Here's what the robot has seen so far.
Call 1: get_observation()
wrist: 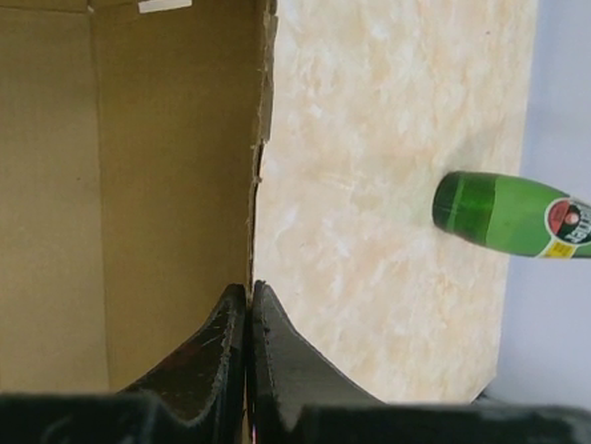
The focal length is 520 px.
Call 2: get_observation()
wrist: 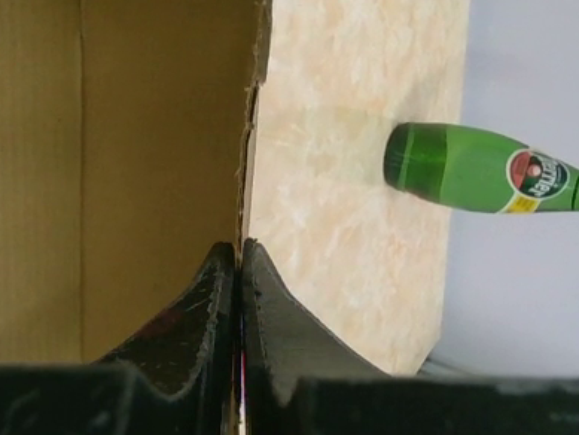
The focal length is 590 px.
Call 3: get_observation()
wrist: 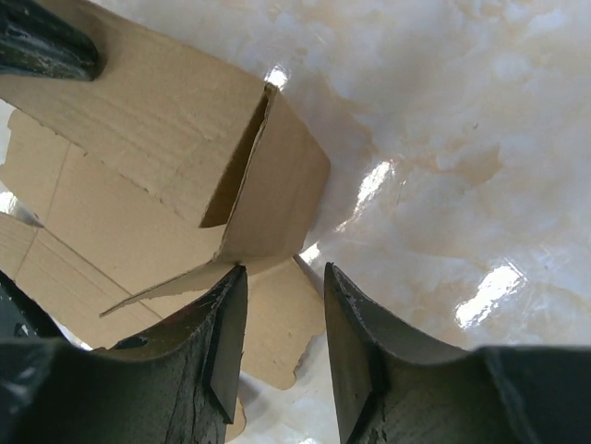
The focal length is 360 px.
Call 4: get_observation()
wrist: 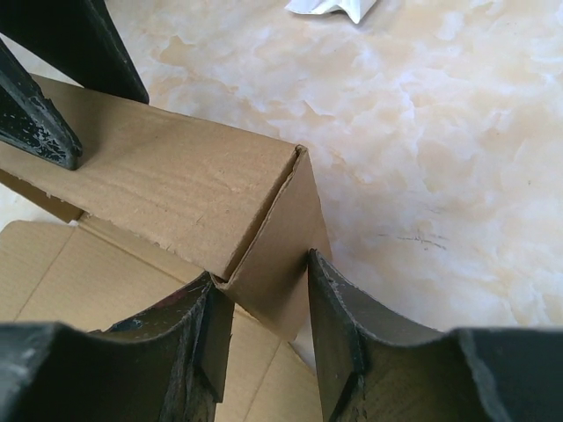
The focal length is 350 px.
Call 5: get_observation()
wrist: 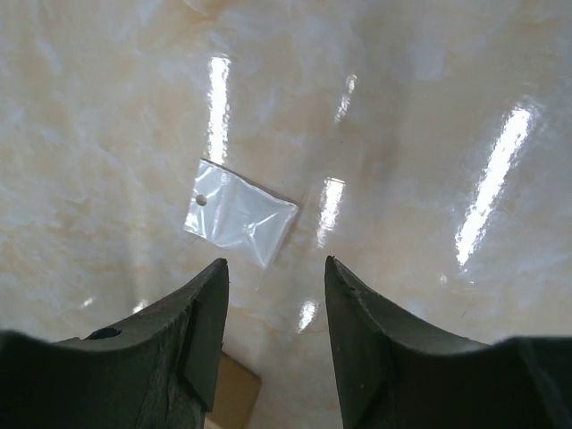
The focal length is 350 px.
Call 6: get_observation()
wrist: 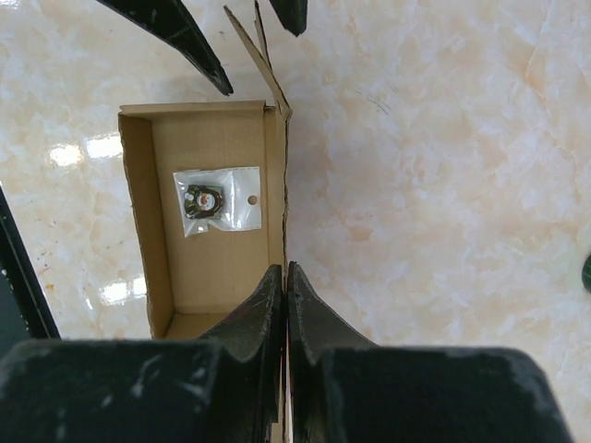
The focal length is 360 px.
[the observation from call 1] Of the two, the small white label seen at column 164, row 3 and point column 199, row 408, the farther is the small white label seen at column 164, row 3.
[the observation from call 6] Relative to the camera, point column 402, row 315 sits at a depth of 0.350m.
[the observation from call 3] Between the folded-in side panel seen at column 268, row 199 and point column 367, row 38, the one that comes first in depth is the folded-in side panel seen at column 268, row 199.
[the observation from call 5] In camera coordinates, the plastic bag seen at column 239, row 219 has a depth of 0.227m.
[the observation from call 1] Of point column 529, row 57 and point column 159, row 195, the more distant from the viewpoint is point column 529, row 57.
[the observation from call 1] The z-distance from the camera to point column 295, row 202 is 0.358m.
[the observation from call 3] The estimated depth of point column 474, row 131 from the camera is 0.166m.
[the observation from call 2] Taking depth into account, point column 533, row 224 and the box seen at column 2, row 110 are 0.618m apart.
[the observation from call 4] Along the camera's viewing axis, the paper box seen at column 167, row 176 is 0.120m out.
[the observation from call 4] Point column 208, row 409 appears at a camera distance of 0.090m.
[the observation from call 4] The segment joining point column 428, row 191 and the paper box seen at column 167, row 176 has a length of 0.137m.
